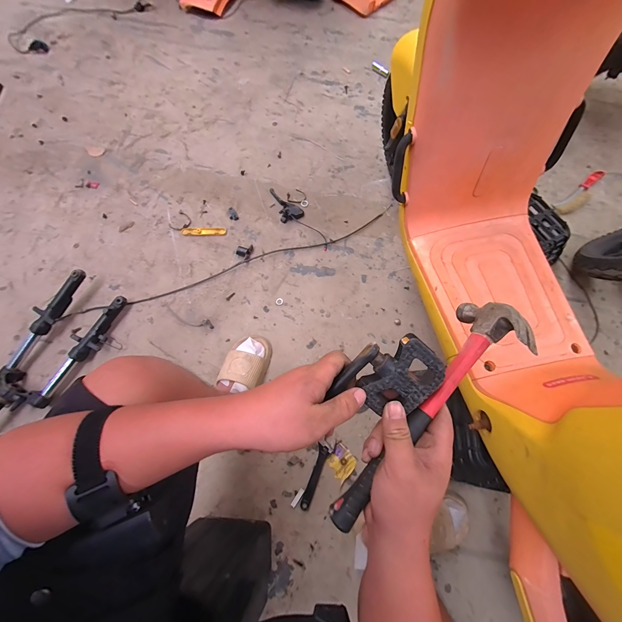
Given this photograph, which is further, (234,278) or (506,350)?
(234,278)

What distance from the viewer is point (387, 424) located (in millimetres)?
273

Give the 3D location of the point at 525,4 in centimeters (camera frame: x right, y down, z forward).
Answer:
(26.7, -38.2, 35.2)

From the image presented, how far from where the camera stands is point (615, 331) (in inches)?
35.95

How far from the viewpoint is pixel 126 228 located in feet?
3.16

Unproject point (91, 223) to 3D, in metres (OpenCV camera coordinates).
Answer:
(-0.736, -0.293, 0.948)

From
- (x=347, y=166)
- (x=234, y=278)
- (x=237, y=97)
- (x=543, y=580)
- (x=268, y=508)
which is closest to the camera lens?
(x=543, y=580)

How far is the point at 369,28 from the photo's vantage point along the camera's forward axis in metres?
1.32

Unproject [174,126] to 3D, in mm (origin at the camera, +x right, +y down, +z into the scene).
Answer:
(-541, -731, 1123)

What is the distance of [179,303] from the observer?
90.2 centimetres

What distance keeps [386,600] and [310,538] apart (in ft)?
2.04

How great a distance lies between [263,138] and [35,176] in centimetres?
80.4

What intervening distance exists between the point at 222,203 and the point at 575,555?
3.816ft

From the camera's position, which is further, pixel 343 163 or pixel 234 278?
pixel 343 163

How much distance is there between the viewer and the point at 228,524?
679 mm

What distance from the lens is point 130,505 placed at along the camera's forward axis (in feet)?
0.83

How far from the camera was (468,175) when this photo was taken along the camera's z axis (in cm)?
57.4

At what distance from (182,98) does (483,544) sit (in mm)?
1866

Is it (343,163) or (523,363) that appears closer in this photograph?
(523,363)

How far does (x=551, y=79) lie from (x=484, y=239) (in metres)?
0.29

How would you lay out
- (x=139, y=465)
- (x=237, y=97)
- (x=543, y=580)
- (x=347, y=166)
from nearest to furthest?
(x=139, y=465) → (x=543, y=580) → (x=347, y=166) → (x=237, y=97)

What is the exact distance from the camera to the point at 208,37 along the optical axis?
1312mm

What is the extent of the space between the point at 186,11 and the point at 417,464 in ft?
6.77
